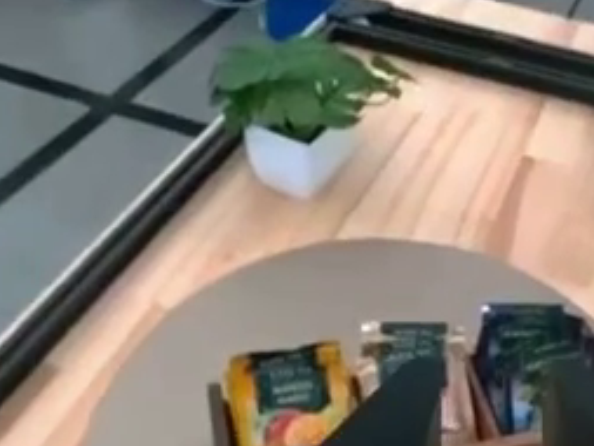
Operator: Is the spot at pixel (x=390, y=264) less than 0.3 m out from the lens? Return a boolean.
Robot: False
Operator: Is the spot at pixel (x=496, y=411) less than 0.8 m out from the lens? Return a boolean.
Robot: True
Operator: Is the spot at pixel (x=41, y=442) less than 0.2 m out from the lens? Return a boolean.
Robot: False
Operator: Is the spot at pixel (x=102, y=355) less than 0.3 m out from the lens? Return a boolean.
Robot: False
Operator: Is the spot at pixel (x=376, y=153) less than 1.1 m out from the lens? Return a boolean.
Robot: True
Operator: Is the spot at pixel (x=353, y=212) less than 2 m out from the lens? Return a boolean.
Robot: True
